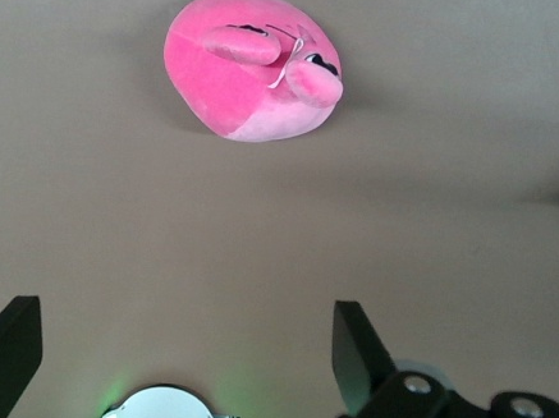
Looking through the wrist camera, on which side of the gripper would you find the dark eye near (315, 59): right or left?
Answer:
right
In the camera view, which side of the pink toy, right or left, faces toward the gripper?
Answer:
left
